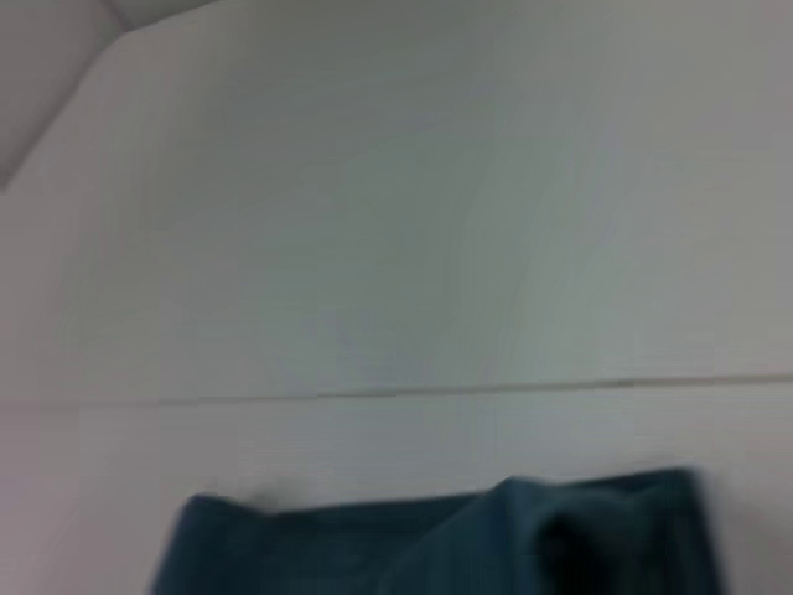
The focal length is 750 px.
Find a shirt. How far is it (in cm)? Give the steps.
Location: (434, 539)
Endpoints: (174, 531), (710, 531)
Size in the image = 710 − 174 = 536 px
Real size ≈ 24.2 cm
Depth = focal length × real size / size in the image = 750 × 24.2 / 536 = 33.9 cm
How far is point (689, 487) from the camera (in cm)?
31.1
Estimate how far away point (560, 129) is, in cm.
50.9
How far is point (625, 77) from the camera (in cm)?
51.8
